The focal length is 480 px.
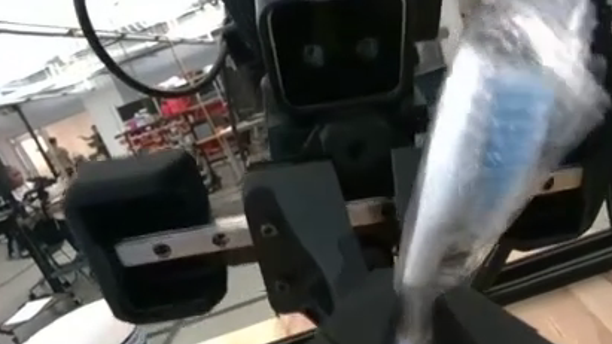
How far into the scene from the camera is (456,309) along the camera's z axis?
3.23 inches

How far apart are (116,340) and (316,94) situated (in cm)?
48.5

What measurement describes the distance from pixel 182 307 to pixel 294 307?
1.73 inches

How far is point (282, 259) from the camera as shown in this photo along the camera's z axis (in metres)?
0.16

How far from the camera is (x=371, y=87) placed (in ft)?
0.54

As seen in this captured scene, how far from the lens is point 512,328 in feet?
0.23

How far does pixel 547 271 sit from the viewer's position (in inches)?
26.90

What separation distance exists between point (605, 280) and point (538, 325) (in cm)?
13.3

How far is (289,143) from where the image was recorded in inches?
6.65

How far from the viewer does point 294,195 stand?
0.16 meters

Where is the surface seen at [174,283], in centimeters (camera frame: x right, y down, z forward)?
(-4.7, 4.1, 18.0)

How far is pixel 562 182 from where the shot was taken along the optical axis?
0.15 meters

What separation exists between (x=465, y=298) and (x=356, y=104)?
0.306ft

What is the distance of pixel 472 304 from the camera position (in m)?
0.08

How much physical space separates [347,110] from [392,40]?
29 millimetres

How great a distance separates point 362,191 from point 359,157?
12mm

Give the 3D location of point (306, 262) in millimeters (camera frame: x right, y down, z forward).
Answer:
(0, 29, 155)

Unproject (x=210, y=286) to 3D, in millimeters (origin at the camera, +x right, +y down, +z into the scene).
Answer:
(-35, 43, 182)
